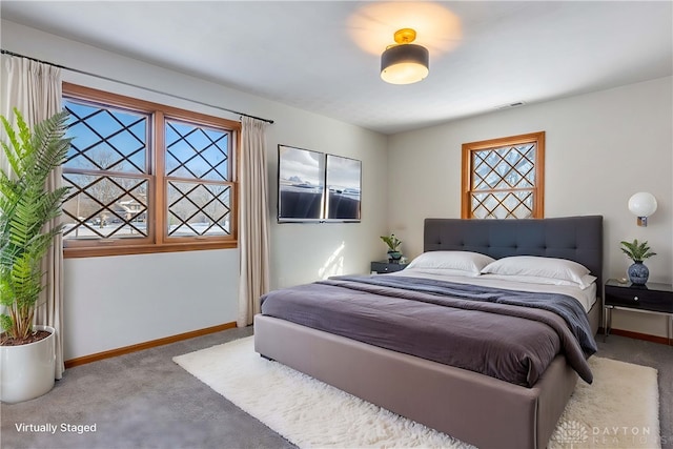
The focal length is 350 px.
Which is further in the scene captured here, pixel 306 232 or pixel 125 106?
pixel 306 232

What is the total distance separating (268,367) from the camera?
281 cm

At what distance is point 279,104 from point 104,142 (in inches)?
77.9

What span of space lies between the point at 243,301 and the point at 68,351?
62.1 inches

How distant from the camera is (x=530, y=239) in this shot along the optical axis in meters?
4.13

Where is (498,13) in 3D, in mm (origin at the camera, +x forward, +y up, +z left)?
(2377, 1448, -1113)

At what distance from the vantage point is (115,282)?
307cm

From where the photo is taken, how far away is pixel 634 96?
360cm

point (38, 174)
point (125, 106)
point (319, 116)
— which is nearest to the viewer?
point (38, 174)

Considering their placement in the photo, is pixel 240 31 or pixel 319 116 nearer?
pixel 240 31

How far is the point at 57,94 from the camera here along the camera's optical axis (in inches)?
107

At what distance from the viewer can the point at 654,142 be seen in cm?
350

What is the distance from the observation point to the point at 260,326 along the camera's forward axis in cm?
292

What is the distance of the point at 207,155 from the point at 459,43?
2734 mm

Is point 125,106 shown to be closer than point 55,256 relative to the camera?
No

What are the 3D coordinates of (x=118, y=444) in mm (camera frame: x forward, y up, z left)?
(1856, -1176, 1167)

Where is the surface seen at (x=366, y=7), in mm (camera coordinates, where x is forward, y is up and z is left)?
(2328, 1453, -201)

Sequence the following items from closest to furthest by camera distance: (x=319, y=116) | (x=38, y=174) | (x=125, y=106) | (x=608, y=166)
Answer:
(x=38, y=174)
(x=125, y=106)
(x=608, y=166)
(x=319, y=116)

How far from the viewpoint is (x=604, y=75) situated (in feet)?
11.1

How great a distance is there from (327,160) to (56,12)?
3025 mm

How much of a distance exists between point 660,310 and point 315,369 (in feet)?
10.3

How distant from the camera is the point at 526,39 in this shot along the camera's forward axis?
8.88 feet

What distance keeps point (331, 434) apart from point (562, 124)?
13.5 feet
